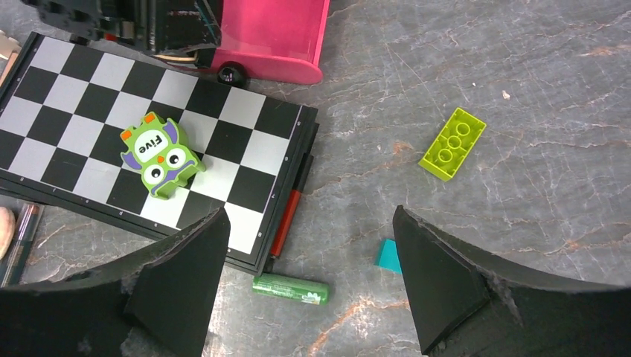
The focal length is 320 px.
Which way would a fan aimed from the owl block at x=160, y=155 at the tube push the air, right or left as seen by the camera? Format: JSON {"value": "right"}
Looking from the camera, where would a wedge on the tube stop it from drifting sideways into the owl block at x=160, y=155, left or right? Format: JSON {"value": "left"}
